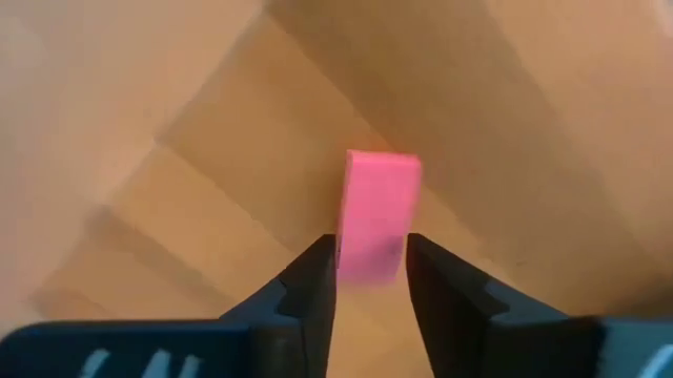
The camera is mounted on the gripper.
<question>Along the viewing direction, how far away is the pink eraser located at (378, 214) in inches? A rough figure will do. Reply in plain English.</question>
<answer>About 4 in.</answer>
